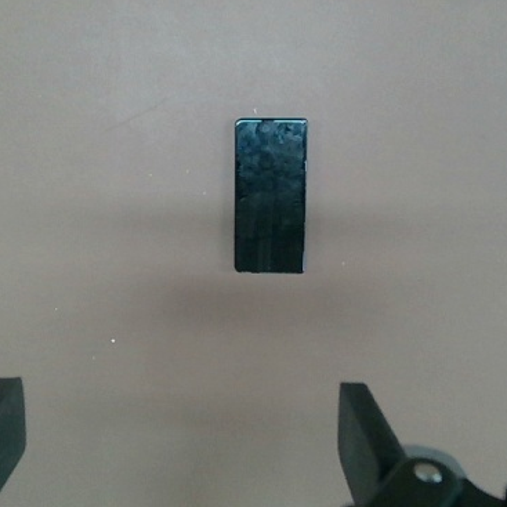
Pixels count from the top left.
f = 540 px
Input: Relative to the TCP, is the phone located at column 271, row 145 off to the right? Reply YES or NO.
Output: YES
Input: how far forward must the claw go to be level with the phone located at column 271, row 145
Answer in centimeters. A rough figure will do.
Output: 38 centimeters
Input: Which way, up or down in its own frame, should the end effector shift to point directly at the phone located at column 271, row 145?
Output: up
